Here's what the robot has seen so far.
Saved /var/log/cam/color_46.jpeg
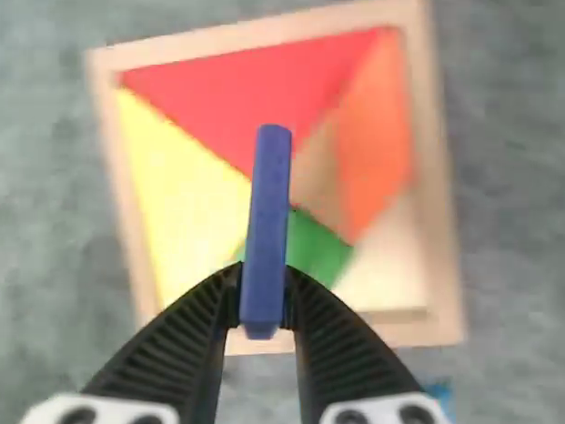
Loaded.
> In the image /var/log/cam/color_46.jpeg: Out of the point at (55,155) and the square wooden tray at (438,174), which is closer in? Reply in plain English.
Looks like the square wooden tray at (438,174).
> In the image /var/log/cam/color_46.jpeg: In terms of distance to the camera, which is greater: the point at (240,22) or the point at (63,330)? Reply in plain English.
The point at (63,330) is farther.
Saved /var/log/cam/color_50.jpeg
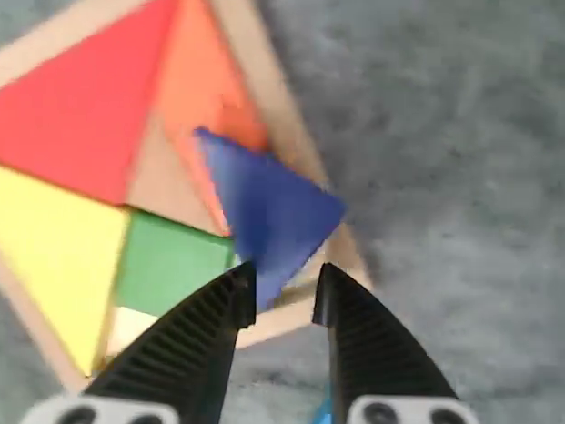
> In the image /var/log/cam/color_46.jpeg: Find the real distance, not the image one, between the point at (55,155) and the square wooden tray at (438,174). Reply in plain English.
152 mm or so.
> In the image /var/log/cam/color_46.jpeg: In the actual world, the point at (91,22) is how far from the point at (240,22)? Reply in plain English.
Roughly 61 mm.
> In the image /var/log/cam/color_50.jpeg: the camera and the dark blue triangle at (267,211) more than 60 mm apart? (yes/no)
Yes.
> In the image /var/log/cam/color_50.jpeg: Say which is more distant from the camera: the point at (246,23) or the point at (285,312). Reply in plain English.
My answer is the point at (285,312).
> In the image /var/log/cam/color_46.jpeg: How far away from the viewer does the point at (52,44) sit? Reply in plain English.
About 166 mm.
